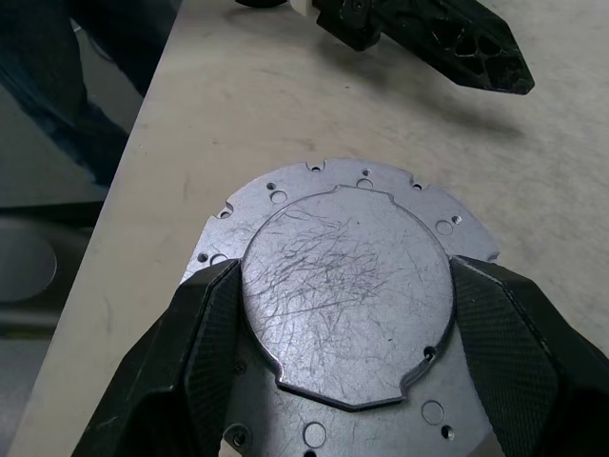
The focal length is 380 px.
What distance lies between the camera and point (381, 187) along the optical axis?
11.8 cm

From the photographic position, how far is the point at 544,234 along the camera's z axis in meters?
0.162

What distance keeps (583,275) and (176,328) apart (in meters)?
0.162

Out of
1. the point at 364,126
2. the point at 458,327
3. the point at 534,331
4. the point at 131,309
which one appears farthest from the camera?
the point at 364,126

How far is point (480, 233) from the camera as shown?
0.360 feet

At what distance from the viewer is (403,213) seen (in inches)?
4.31

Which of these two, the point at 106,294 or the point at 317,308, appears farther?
the point at 106,294

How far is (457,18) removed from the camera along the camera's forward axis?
0.524 feet

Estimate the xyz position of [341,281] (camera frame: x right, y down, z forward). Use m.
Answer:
(0.011, 0.014, 0.098)

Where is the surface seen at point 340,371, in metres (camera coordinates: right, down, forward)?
(0.009, 0.032, 0.084)

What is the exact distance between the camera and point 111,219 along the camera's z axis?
0.168 meters

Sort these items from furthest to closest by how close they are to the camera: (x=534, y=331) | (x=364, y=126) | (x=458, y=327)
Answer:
(x=364, y=126)
(x=458, y=327)
(x=534, y=331)

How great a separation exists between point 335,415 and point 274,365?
0.017m

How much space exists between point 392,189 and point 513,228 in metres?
0.080

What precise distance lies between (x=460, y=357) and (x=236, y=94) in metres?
0.181

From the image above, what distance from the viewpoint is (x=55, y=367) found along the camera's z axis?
0.436 ft

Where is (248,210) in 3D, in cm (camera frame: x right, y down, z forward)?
(-1.5, -0.5, 11.4)

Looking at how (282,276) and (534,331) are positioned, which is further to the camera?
(282,276)

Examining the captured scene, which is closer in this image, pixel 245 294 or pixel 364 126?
pixel 245 294

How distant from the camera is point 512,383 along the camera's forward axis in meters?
0.069

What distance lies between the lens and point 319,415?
80 mm

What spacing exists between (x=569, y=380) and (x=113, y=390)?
0.071 m
